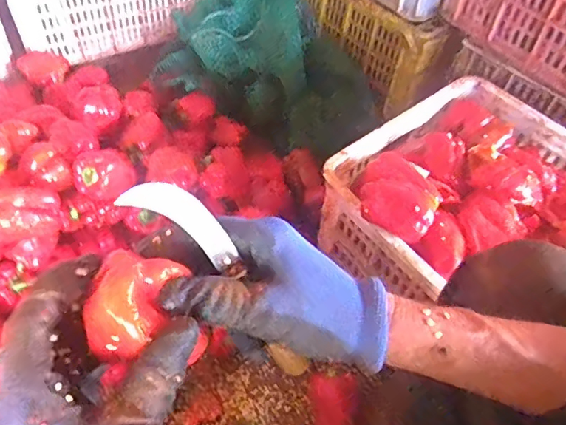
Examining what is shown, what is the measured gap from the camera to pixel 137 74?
4.360 ft

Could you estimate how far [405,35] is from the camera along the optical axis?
42.16 inches

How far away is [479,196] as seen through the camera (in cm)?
73.8

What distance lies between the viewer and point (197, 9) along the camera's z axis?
4.173ft

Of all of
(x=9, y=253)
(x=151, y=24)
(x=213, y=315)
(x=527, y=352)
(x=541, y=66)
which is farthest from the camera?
(x=151, y=24)

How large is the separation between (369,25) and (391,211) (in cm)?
63.3

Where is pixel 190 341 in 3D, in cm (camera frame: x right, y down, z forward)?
(-5.2, 7.1, 27.7)

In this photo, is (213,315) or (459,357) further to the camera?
(459,357)

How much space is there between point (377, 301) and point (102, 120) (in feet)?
2.584

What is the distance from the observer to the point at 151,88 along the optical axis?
1194 millimetres

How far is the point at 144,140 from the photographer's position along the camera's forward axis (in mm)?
935

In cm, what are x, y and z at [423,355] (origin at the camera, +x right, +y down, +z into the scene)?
(8.4, 8.6, 31.9)

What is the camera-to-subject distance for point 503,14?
3.027 ft

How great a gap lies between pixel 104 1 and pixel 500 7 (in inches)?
35.67

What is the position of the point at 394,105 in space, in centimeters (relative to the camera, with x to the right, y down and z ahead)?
(26.4, -26.0, 119.7)

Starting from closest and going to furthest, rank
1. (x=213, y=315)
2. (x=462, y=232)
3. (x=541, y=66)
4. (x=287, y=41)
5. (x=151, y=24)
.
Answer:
1. (x=213, y=315)
2. (x=462, y=232)
3. (x=541, y=66)
4. (x=287, y=41)
5. (x=151, y=24)

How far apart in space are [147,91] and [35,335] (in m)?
1.024

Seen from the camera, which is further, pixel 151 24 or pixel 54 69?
pixel 151 24

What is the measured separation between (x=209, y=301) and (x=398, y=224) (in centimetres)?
43.6

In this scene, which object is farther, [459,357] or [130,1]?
[130,1]

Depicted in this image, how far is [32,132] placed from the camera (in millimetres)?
876

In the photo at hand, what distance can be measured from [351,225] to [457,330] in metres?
0.458

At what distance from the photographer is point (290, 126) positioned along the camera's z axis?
1.172 meters
